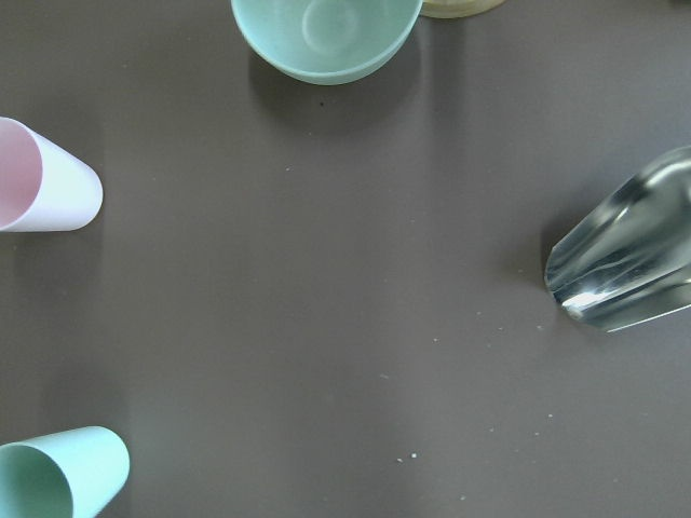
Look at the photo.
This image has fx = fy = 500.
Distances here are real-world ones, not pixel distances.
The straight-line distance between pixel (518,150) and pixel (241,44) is 23 cm.
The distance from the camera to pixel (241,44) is 40 cm.
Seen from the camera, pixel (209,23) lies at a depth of 41 cm.
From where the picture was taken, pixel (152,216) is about 40 cm away.
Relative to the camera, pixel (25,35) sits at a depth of 43 cm.
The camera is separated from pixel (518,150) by 37 cm.
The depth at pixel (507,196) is 37 cm.
